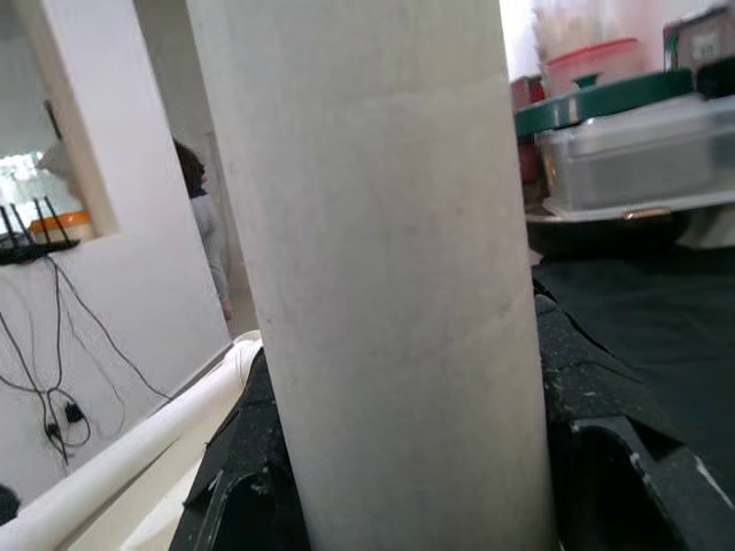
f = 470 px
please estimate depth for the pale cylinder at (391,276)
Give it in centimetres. 5.3cm.
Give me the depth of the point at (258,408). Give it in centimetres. 6.8cm.
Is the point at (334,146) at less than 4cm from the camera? No.
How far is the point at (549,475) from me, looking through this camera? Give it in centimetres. 6.2cm.
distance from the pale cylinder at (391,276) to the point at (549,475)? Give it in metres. 0.036m.
